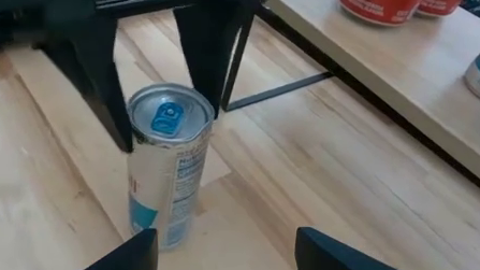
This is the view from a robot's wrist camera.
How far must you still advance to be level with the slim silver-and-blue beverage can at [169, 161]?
Roughly 10.0 centimeters ahead of the tips.
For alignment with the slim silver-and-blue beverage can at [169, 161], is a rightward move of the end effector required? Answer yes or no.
No.
